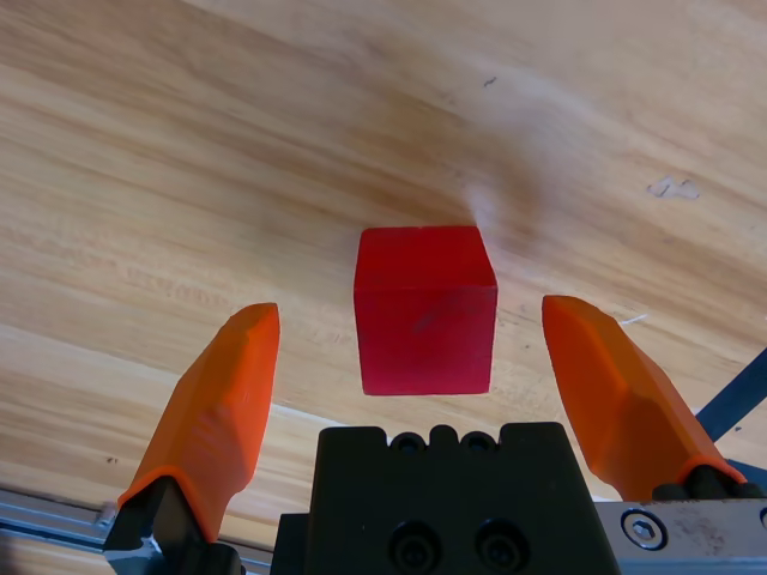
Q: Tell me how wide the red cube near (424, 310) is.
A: 3.9 centimetres.
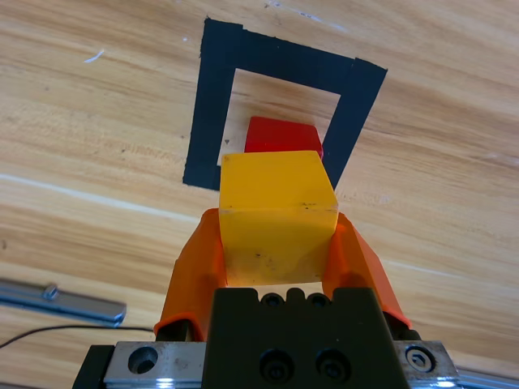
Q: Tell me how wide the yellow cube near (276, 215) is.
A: 4.2 centimetres.
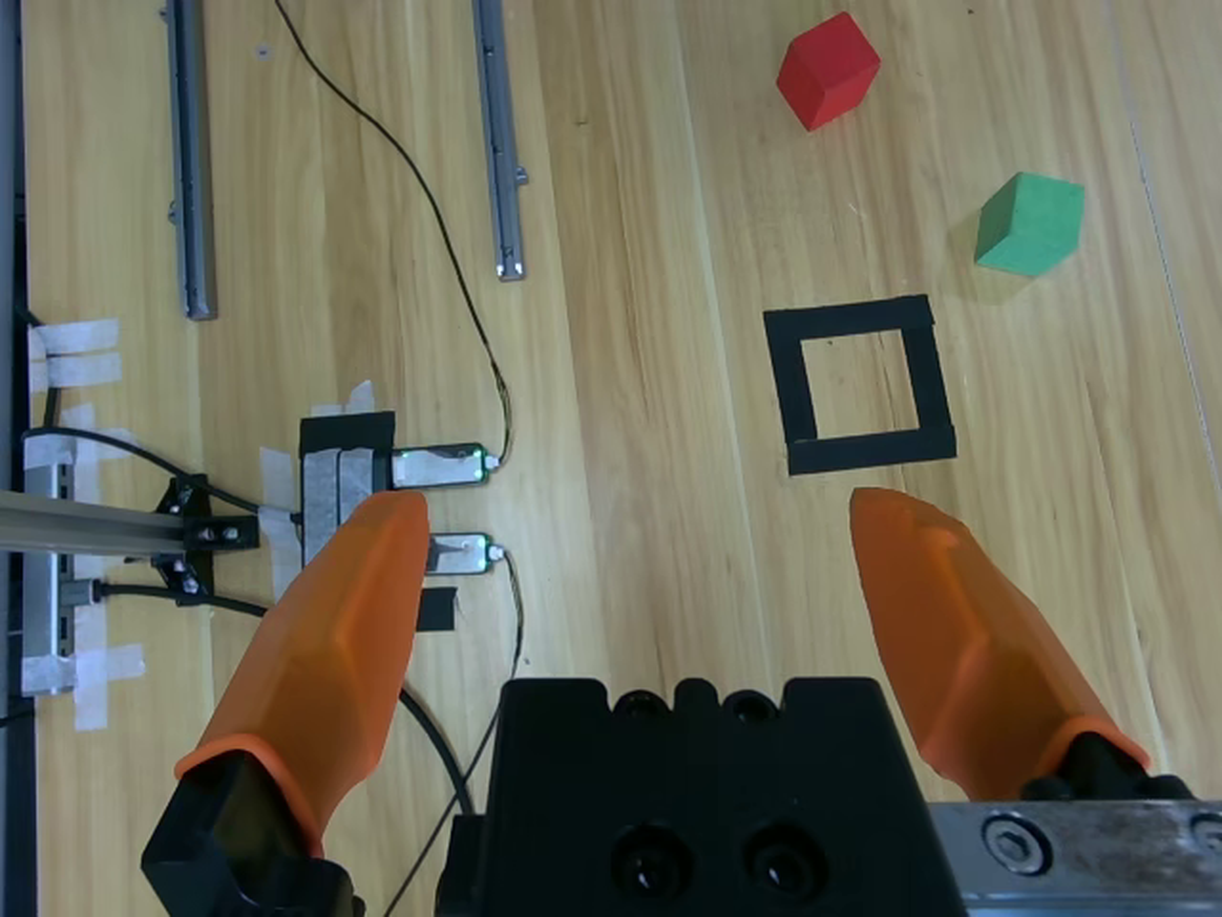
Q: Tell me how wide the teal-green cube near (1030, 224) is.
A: 5.6 centimetres.
